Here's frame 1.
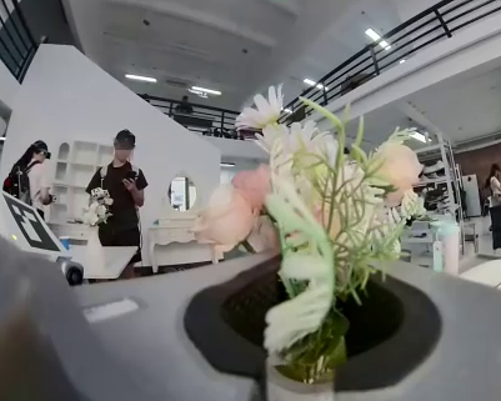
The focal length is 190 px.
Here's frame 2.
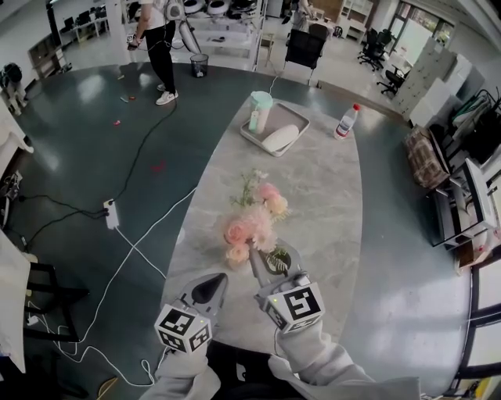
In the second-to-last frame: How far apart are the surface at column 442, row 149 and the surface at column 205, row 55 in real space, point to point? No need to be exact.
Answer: 7.5m
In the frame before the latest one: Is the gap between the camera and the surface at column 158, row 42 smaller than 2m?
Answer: Nope
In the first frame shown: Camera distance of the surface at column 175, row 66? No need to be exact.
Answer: 6.4m
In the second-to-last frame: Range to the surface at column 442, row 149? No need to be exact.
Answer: 1.4m
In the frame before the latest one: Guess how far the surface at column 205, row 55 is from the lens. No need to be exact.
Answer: 5.7m
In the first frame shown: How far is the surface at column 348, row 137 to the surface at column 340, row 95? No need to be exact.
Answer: 1.3m
